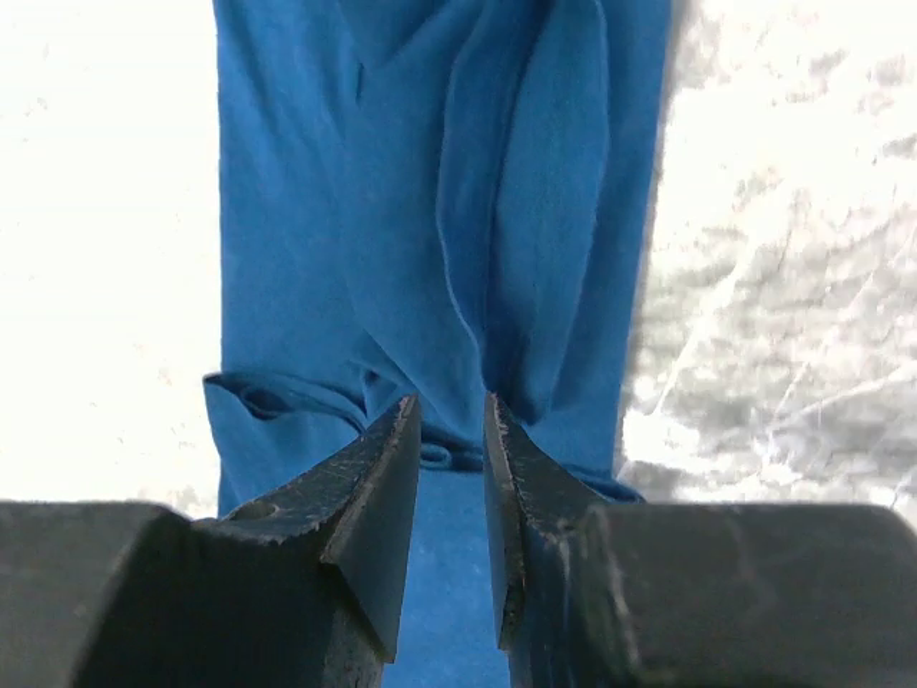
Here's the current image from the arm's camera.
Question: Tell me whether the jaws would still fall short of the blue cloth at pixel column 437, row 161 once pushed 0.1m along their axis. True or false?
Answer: false

